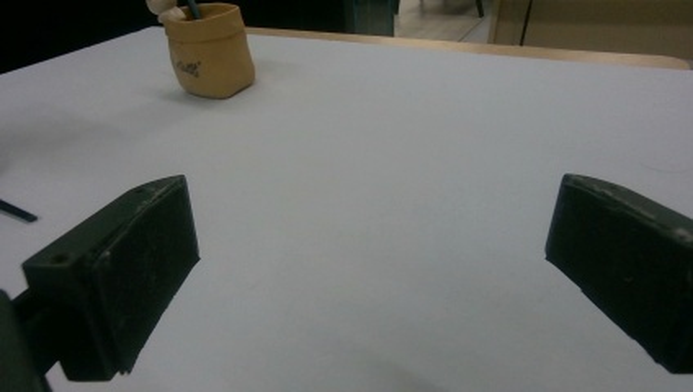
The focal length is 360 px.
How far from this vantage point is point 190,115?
34.5 centimetres

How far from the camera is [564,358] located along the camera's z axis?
136mm

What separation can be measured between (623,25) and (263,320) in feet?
5.196

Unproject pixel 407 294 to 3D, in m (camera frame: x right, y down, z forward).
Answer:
(0.029, 0.047, 0.167)

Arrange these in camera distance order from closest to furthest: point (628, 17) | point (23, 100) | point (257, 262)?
point (257, 262), point (23, 100), point (628, 17)

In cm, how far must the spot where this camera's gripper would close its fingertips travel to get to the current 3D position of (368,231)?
9.1

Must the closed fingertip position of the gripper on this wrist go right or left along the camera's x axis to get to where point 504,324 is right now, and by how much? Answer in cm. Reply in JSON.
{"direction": "right", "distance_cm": 5.8}

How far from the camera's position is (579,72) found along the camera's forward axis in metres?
0.337

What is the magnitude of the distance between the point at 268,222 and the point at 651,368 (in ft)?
0.615

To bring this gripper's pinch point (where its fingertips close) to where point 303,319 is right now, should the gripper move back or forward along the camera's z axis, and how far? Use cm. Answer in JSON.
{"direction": "forward", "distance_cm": 5.0}

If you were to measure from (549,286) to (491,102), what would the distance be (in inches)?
7.67

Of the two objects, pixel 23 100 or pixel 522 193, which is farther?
pixel 23 100

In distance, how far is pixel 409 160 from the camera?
25.2 cm

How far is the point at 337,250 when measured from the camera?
193 mm

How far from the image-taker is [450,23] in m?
2.937

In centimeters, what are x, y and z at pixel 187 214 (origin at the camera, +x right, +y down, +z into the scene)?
(-3.8, 0.5, 8.5)

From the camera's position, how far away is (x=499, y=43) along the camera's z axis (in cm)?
145.5

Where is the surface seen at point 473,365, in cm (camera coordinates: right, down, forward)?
(5.0, 6.6, 13.8)

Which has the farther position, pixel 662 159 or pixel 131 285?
pixel 662 159

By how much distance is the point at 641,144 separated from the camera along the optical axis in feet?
0.780

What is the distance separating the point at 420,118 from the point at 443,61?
0.451 feet

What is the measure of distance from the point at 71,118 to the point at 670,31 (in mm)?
1644

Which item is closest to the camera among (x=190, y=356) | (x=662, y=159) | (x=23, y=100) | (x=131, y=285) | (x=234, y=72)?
(x=131, y=285)

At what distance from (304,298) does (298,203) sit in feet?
0.237

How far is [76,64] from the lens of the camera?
51.7 cm

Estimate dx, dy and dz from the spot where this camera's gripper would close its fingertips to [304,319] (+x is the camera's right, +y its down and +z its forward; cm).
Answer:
(-2.8, 5.0, 5.0)

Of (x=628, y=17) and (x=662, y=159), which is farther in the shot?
(x=628, y=17)
